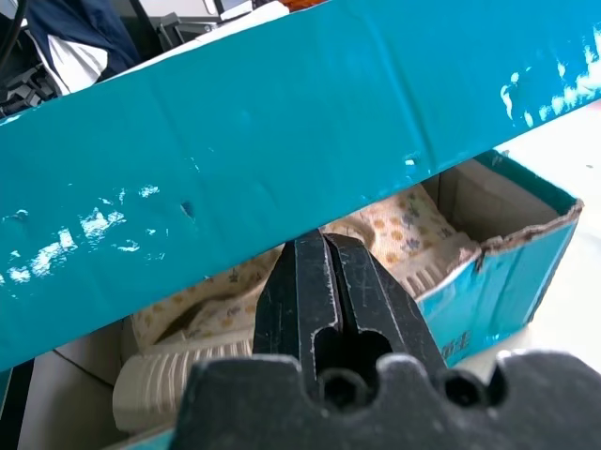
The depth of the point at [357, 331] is 6.1 centimeters.
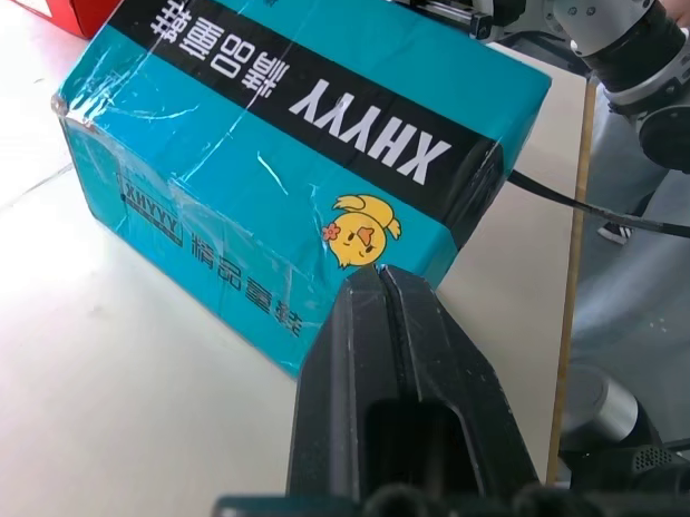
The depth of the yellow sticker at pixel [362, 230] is 18.2 centimeters.
